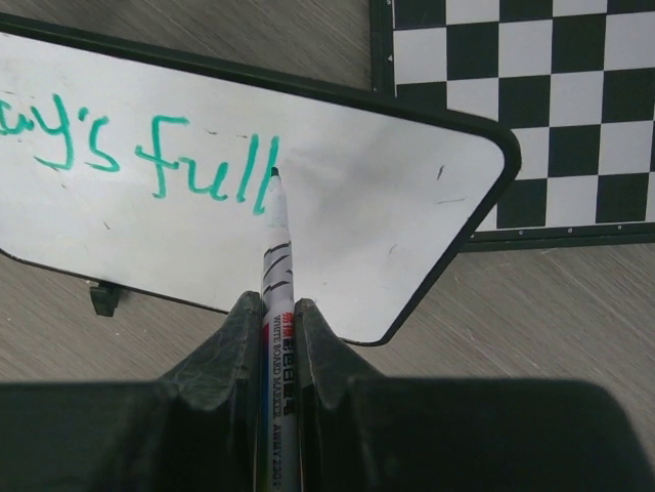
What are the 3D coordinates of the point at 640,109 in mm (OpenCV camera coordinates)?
(216, -95, 326)

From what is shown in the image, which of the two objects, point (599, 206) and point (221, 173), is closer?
point (221, 173)

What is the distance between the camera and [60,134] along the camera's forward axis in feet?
0.637

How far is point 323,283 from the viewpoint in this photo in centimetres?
26.7

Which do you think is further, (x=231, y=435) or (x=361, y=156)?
(x=361, y=156)

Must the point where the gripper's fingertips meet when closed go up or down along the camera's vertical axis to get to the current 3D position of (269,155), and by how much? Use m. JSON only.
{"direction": "up", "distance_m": 0.058}

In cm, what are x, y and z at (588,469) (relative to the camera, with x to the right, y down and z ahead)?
(1.8, 1.6, 3.2)

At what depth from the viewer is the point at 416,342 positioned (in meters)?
0.366

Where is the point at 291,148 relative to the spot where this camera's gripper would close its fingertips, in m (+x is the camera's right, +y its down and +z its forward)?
(0.001, -0.060, 0.034)

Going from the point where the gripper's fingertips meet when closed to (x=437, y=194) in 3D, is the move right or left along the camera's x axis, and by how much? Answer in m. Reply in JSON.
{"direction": "right", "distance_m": 0.063}

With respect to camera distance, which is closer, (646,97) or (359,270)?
(359,270)

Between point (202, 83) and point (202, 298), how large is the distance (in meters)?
0.183

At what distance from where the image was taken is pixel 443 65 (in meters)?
0.314

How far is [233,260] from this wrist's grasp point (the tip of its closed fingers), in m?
0.121

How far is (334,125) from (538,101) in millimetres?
214

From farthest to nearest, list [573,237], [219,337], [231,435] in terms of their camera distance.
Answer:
1. [573,237]
2. [219,337]
3. [231,435]

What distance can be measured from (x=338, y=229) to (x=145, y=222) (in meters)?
0.110

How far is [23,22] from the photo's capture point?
0.508ft

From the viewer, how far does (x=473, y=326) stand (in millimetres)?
367

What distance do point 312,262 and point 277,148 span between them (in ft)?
0.282

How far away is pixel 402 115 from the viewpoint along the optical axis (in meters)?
0.164

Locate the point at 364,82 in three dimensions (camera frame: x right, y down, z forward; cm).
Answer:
(2.7, -12.1, 33.3)

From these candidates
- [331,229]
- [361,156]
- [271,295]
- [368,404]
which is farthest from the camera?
[331,229]

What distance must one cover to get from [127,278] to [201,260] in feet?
0.253

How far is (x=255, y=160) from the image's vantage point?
191mm

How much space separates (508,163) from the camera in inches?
6.89

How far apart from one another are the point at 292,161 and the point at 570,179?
0.772 ft
